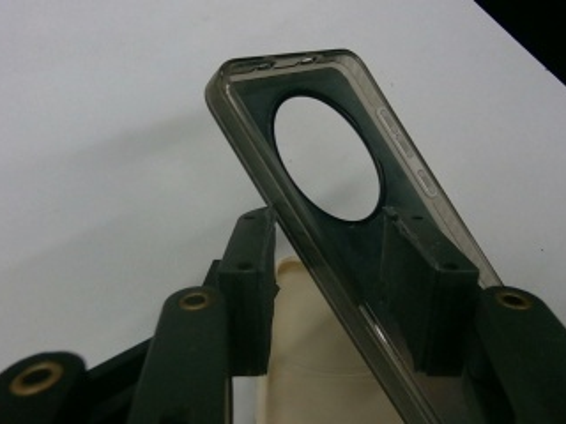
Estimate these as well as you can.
estimated 3D distance, pixel (368, 34) to the shell seen at (349, 242)	10.7 inches
pixel (147, 200) distance from lens	8.3 inches
further back: pixel (359, 196) or the shell seen at (349, 242)	Pixel (359, 196)
